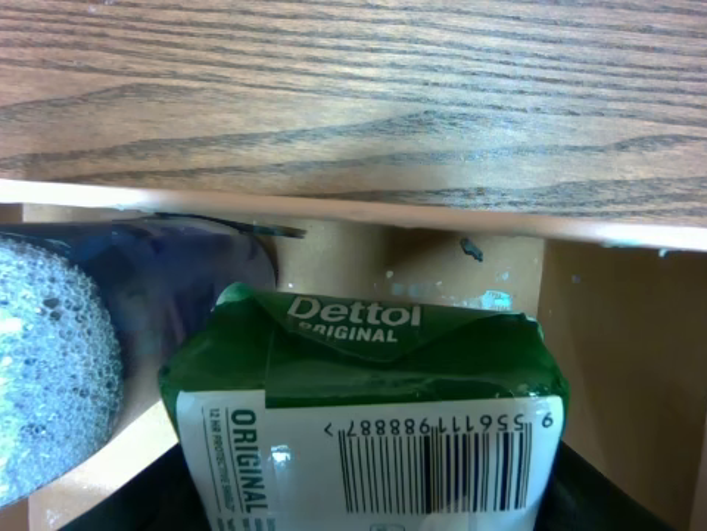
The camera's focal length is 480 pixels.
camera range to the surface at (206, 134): 16.4 cm
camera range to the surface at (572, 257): 13.6 cm
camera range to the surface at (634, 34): 14.7 cm
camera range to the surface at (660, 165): 15.0 cm
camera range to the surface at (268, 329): 7.4 cm
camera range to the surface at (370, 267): 16.1 cm
